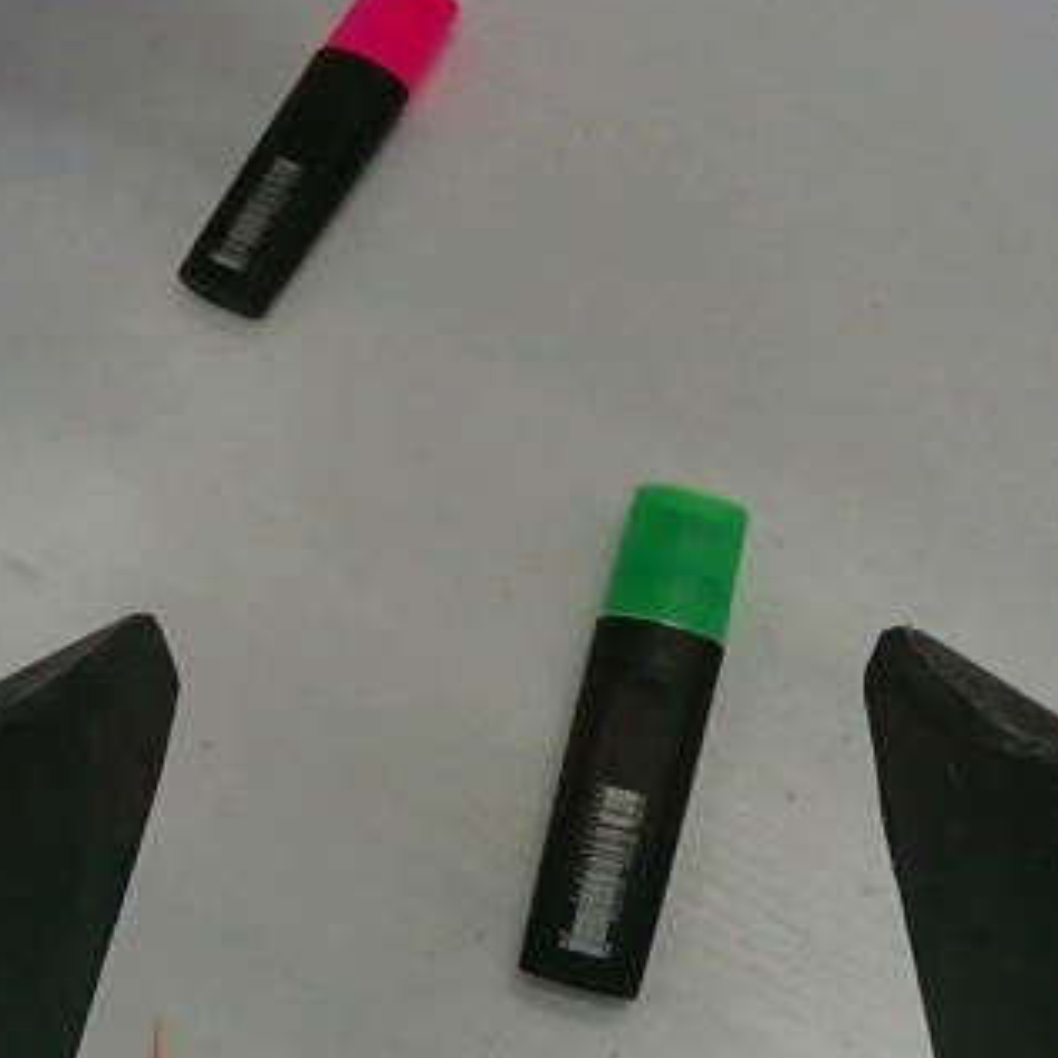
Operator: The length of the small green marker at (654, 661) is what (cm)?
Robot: 10.4 cm, roughly.
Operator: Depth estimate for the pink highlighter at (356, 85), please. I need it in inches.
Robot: The pink highlighter at (356, 85) sits about 13.0 in away.
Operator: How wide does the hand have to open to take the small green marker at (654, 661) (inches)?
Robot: Just about 1.0 in.
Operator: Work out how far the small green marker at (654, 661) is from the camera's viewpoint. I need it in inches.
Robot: About 10.6 in.
